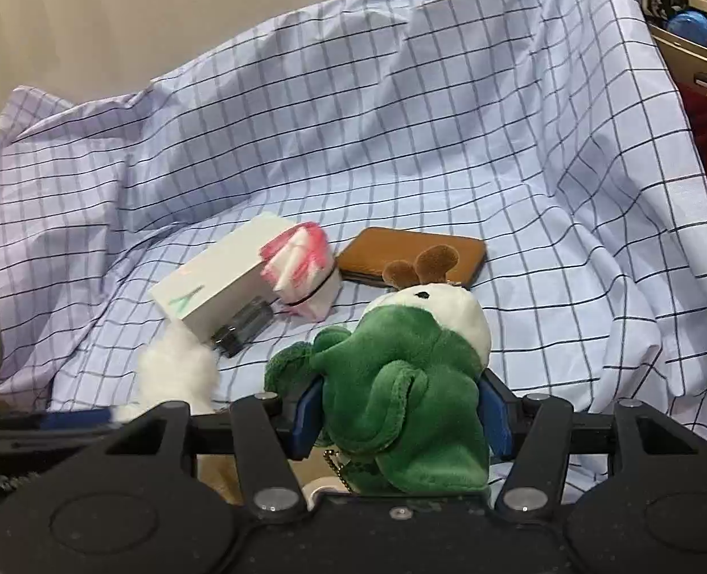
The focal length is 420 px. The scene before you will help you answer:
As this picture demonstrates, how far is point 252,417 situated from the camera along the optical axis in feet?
0.29

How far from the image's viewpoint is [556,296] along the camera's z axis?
350 mm

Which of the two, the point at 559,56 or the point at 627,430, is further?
the point at 559,56

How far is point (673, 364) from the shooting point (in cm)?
26.9

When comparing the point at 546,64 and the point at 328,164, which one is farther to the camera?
the point at 328,164

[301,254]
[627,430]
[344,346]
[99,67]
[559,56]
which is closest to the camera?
[627,430]

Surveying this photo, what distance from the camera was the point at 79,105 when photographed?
1.846 ft

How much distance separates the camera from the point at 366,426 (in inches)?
4.30

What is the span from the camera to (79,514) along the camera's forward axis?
4.7cm

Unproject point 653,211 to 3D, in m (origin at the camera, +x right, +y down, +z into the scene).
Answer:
(0.256, -0.064, 0.296)

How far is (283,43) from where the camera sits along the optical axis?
540 millimetres

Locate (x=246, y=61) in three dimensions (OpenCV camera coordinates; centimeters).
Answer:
(-16.2, -32.1, 53.8)

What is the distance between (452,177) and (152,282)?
442 mm

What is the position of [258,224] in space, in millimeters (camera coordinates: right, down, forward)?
(-113, -72, 492)

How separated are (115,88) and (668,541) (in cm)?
80.7

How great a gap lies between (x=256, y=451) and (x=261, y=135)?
607mm

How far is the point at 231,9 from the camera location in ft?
1.74

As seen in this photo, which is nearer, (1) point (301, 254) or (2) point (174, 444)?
(2) point (174, 444)

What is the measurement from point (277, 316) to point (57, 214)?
0.40 m

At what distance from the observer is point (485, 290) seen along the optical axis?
0.37 meters

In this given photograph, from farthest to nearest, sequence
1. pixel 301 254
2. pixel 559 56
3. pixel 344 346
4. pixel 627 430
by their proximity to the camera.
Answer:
1. pixel 559 56
2. pixel 301 254
3. pixel 344 346
4. pixel 627 430

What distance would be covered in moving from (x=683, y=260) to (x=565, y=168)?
0.18 m

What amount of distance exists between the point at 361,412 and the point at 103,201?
62.1cm
